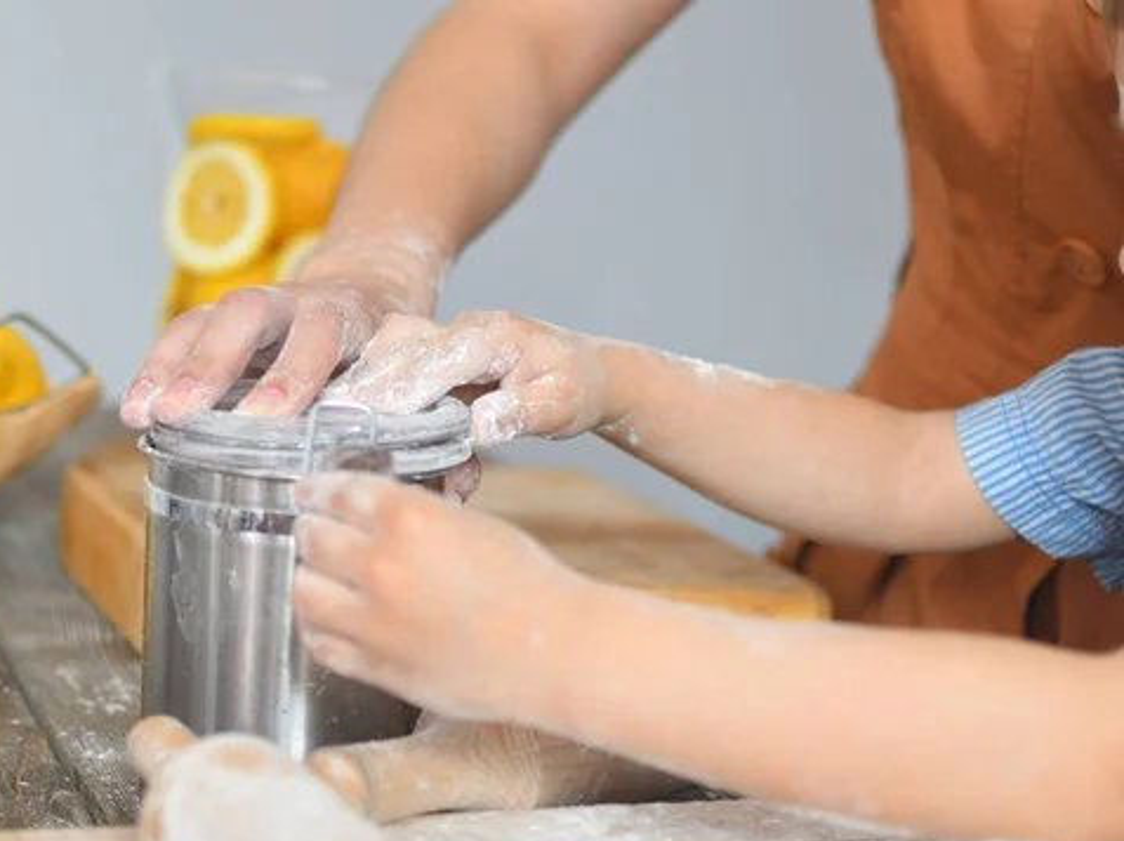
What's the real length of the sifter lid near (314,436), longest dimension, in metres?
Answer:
approximately 0.110 m
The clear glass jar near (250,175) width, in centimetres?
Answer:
approximately 9.7 cm
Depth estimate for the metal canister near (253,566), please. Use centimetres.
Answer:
approximately 95.3 cm
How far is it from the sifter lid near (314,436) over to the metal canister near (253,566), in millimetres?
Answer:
approximately 50 mm
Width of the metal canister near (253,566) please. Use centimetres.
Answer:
approximately 11.3 cm
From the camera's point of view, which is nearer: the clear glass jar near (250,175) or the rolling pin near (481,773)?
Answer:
the rolling pin
